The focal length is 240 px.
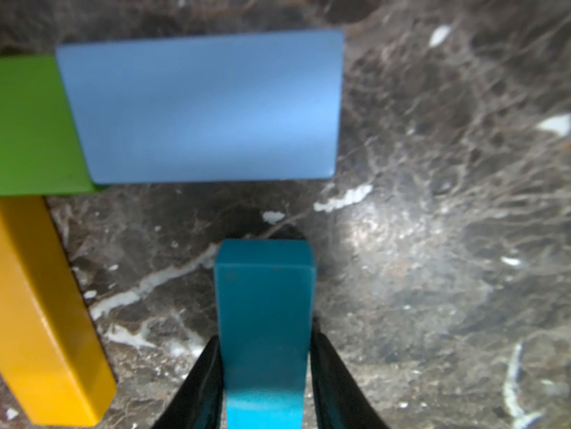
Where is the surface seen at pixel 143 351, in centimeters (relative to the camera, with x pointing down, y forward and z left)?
(5.4, 9.8, 6.1)

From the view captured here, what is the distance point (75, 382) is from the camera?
0.083m

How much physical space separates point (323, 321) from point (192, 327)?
0.051 m

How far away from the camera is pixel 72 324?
81mm

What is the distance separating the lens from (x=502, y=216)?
0.266 ft

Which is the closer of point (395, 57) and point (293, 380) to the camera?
point (395, 57)

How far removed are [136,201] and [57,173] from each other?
0.022m

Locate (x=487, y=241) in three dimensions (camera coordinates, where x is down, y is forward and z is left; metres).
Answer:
(0.008, 0.084, -0.065)

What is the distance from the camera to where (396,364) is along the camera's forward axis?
0.104 m

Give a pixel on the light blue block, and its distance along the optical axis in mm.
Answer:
(206,107), 52 mm

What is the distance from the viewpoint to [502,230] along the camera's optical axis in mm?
83

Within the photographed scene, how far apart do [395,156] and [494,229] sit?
41 mm

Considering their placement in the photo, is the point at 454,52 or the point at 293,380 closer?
the point at 454,52

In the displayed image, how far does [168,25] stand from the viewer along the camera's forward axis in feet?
0.187

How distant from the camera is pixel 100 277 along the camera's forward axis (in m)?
0.084

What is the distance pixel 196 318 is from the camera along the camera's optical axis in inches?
3.63

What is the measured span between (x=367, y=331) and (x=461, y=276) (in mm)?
38
